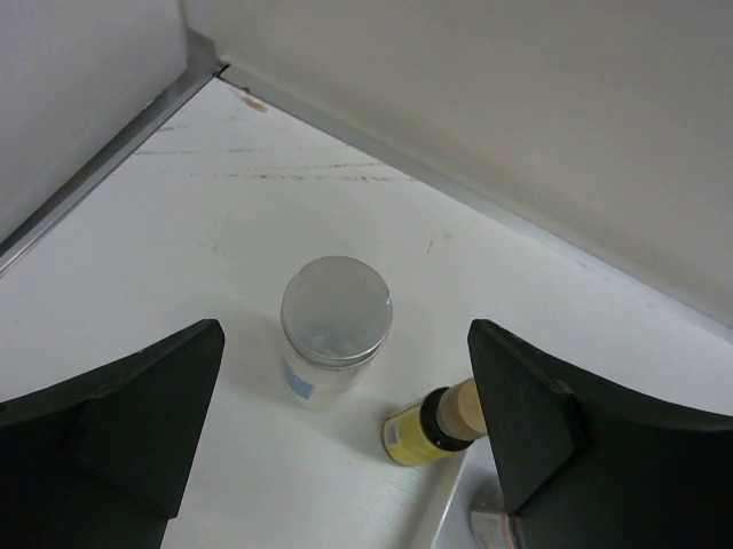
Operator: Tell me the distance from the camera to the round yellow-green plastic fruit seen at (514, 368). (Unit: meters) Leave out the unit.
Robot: no round yellow-green plastic fruit in view
Operator: depth of the point at (632, 484)
(Unit: meters) Leave out the unit.
Robot: 0.061
Operator: Which is closer to where the photo was taken from, the point at (362, 30) or the point at (498, 332)?
Robot: point at (498, 332)
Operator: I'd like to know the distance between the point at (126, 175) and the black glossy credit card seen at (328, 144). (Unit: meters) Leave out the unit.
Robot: no black glossy credit card in this image
Operator: Give the 3D distance separating the point at (237, 245) and the tabletop seen at (230, 219). (Unit: meters) Leave out the unit.
Robot: 0.029
